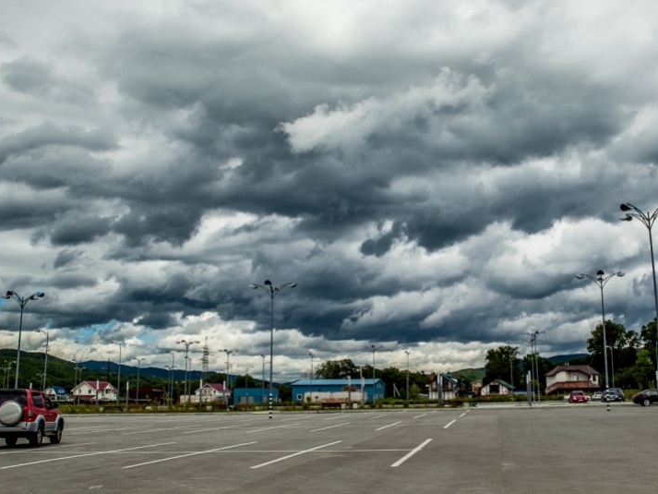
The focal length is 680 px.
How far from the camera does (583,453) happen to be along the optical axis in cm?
1676

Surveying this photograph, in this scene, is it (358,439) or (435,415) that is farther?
(435,415)

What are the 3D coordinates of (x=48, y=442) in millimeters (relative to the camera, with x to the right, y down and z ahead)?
(-10590, 7387, 25594)

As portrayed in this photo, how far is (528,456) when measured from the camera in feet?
54.0

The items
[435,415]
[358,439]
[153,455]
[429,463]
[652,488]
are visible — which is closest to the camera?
[652,488]

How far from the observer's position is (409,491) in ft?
37.0

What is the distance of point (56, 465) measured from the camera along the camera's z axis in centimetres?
1635

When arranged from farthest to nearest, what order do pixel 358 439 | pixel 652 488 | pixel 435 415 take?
pixel 435 415, pixel 358 439, pixel 652 488

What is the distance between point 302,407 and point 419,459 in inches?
2438

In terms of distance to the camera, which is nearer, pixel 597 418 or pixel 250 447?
pixel 250 447

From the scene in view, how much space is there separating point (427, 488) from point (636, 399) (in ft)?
175

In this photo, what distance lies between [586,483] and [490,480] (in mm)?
1649

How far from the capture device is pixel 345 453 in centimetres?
1842

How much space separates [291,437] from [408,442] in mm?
6188

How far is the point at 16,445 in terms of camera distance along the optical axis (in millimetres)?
23719

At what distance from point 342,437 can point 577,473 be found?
1353 centimetres

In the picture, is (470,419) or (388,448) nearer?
(388,448)

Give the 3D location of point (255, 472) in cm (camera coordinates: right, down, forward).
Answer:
(-158, 481, 1448)

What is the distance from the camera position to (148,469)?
15.3 meters

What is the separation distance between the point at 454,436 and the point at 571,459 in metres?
9.24

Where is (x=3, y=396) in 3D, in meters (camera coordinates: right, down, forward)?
(-10.74, 4.93, 22.36)

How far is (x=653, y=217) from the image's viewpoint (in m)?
40.8

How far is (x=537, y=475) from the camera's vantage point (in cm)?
1297
